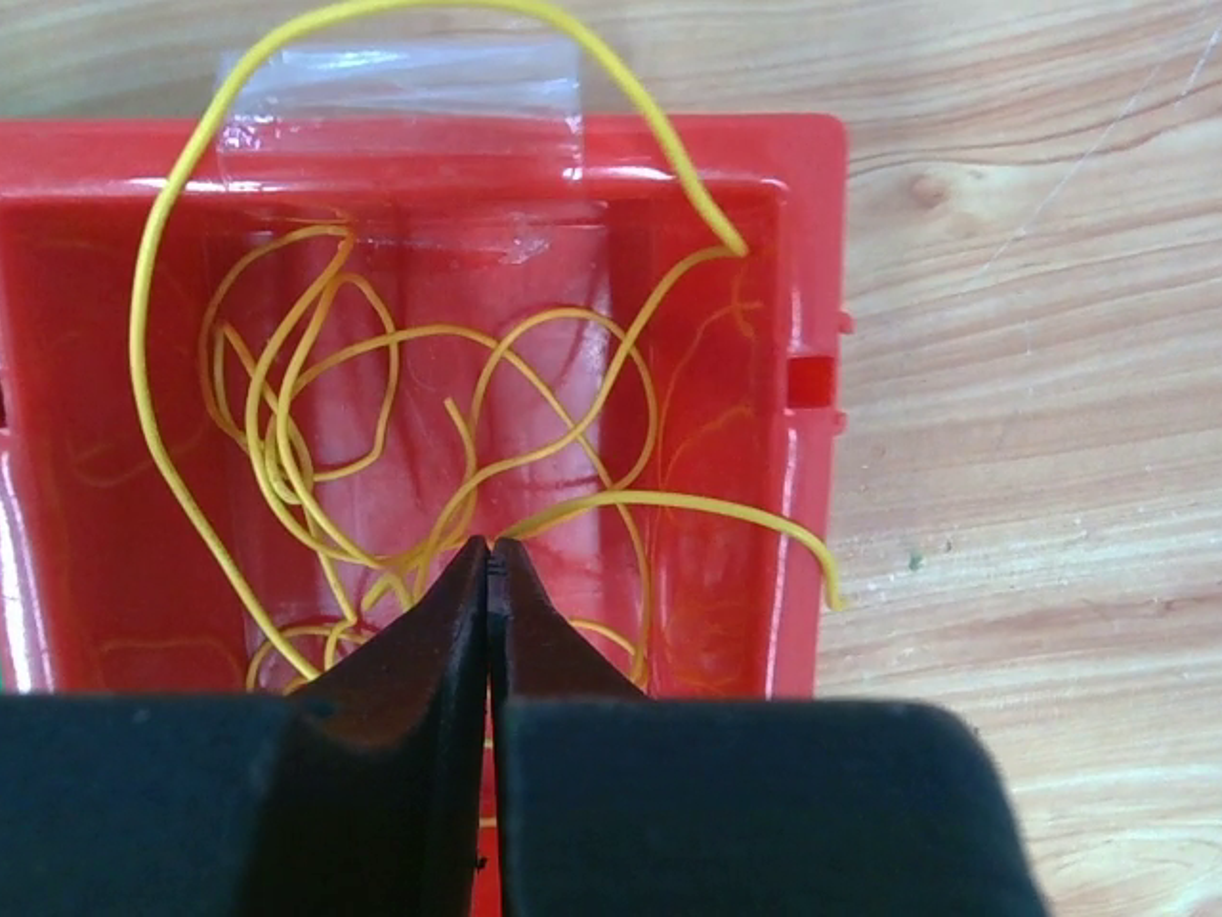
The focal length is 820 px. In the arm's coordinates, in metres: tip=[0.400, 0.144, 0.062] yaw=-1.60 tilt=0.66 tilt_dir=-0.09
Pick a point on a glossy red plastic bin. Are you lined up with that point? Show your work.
Glossy red plastic bin: at (117, 619)
Going straight down, the gripper lands at: (495, 498)
Error right in the picture ≈ -0.061 m
Error up in the picture ≈ -0.003 m
Picture right, in the arm's axes = (cos(yaw), sin(yaw)) = (cos(-1.60), sin(-1.60)) = (-0.029, -1.000)
Picture up, in the arm's axes = (-sin(yaw), cos(yaw)) = (1.000, -0.029)
Move = error right × picture right + error up × picture up = -0.061 × (-0.029, -1.000) + (-0.003) × (1.000, -0.029) = (-0.001, 0.061) m
Goal = tip + move = (0.400, 0.144) + (-0.001, 0.061) = (0.399, 0.205) m
Length of the move = √((-0.001)² + 0.061²) = 0.061 m
Lined up (within 0.02 m)? 0.061 ≥ 0.02, so no
